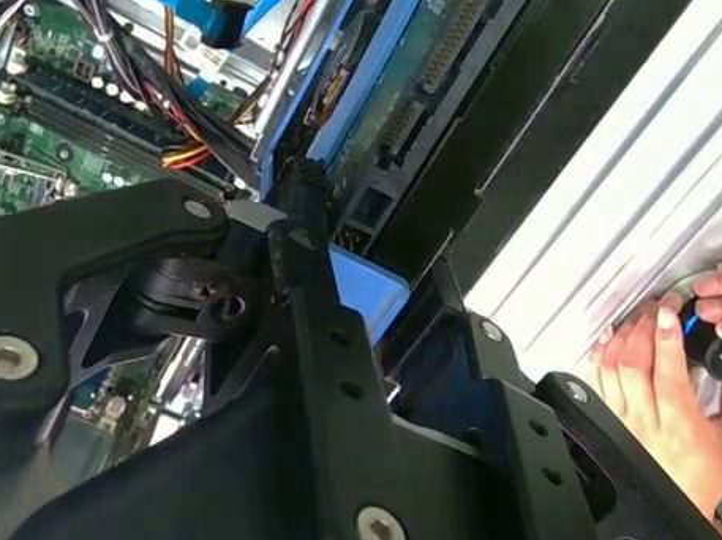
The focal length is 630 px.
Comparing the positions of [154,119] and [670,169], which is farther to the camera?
[670,169]

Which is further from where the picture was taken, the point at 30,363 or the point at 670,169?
the point at 670,169

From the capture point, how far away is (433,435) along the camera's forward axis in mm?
92

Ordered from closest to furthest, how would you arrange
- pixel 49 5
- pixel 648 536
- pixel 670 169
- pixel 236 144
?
1. pixel 648 536
2. pixel 236 144
3. pixel 49 5
4. pixel 670 169

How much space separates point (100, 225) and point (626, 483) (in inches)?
3.61

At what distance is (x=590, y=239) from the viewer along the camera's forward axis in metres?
0.440

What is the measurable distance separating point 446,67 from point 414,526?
0.081 m

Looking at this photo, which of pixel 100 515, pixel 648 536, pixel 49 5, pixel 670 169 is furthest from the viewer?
pixel 670 169

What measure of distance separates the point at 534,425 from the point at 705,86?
1.227ft

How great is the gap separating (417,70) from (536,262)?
34.9 cm

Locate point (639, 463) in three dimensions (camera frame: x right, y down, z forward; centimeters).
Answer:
(4.5, 3.2, 10.5)

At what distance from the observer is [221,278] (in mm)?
109

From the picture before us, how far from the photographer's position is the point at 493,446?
0.302 ft

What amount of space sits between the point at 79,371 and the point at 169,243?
24 millimetres

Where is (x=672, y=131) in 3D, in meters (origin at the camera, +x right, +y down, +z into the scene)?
(0.195, -0.087, 0.405)

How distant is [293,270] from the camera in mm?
107

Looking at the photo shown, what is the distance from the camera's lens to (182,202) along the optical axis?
107 millimetres

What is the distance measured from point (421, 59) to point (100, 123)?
11.37 inches

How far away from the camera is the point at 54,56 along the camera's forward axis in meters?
0.351

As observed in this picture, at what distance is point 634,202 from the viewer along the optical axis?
0.428 metres

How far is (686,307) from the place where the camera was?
0.440m

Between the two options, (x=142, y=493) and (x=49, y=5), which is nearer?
(x=142, y=493)

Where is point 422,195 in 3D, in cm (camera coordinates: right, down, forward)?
(1.2, -1.5, 12.7)
